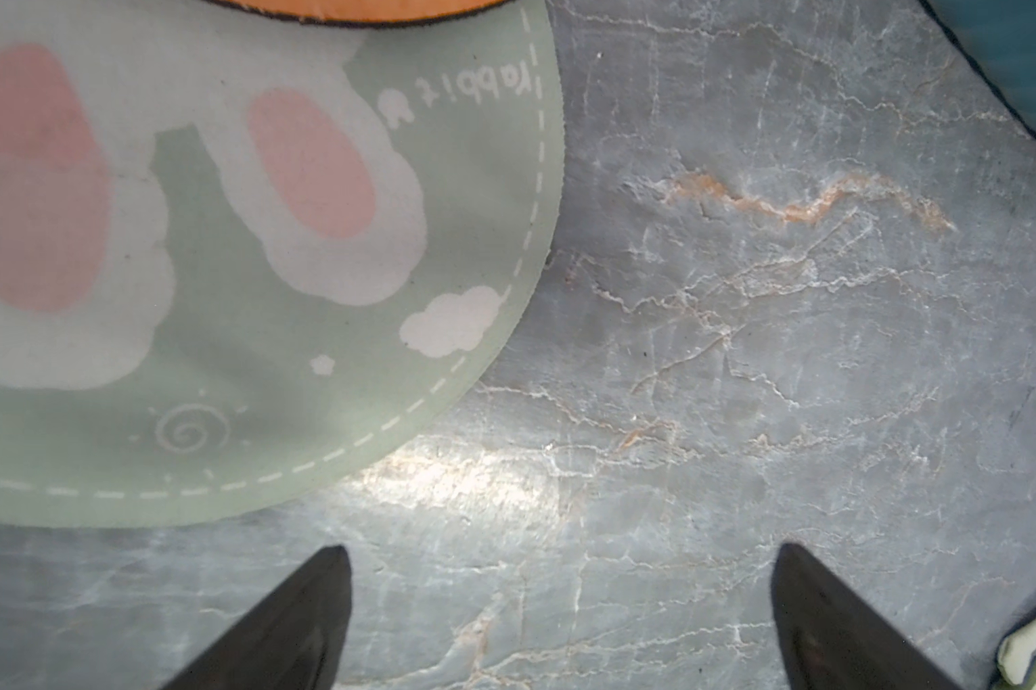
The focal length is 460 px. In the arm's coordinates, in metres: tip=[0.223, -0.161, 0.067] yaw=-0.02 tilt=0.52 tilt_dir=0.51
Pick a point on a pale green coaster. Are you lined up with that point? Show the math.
Pale green coaster: at (176, 381)
Going straight down, the gripper lands at: (471, 453)
Error right in the picture ≈ -0.071 m
Error up in the picture ≈ 0.034 m
Picture right, in the arm's axes = (cos(yaw), sin(yaw)) = (cos(-0.02), sin(-0.02)) = (1.000, -0.020)
Picture up, in the arm's axes = (-sin(yaw), cos(yaw)) = (0.020, 1.000)
Move = error right × picture right + error up × picture up = -0.071 × (1.000, -0.020) + 0.034 × (0.020, 1.000) = (-0.070, 0.035) m
Target = tip + move = (0.223, -0.161) + (-0.070, 0.035) = (0.153, -0.126) m
Length of the move = √((-0.070)² + 0.035²) = 0.078 m
Lined up (within 0.02 m)? 0.078 ≥ 0.02, so no
